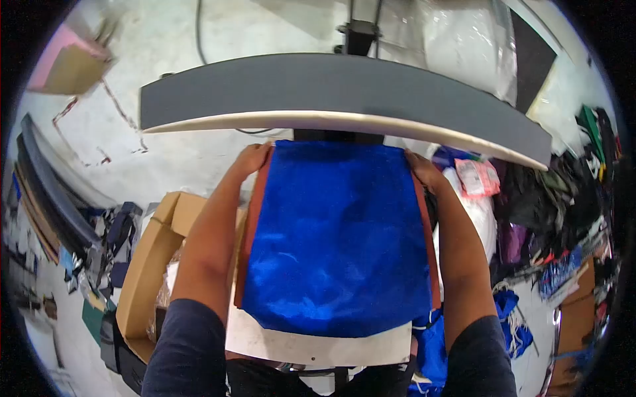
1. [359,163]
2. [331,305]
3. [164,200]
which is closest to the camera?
[331,305]

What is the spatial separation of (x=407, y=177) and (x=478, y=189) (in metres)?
0.377

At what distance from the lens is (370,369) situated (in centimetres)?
47.8

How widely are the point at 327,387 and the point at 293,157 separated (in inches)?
45.12

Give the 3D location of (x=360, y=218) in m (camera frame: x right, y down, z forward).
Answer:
(0.087, 0.020, 0.394)

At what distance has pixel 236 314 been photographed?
0.424 m

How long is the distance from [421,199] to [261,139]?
0.600 meters

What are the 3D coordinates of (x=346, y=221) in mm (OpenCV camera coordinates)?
(58, 26, 388)

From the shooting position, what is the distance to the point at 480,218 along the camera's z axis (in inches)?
22.59

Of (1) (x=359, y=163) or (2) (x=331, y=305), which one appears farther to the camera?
(1) (x=359, y=163)

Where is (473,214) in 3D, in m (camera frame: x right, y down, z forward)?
(0.578, 0.023, 0.586)

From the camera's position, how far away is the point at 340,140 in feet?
1.743

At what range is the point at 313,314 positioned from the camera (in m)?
0.312

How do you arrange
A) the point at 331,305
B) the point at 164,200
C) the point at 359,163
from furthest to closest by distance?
1. the point at 164,200
2. the point at 359,163
3. the point at 331,305

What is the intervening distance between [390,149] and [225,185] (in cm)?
41.9

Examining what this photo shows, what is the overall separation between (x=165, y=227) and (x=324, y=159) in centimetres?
58.8

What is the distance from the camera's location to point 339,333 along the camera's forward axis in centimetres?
31.6

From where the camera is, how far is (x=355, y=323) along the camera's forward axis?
1.042 ft

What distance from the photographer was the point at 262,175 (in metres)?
0.446

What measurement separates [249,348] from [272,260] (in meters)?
0.278

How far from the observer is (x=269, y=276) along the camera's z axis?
330 millimetres
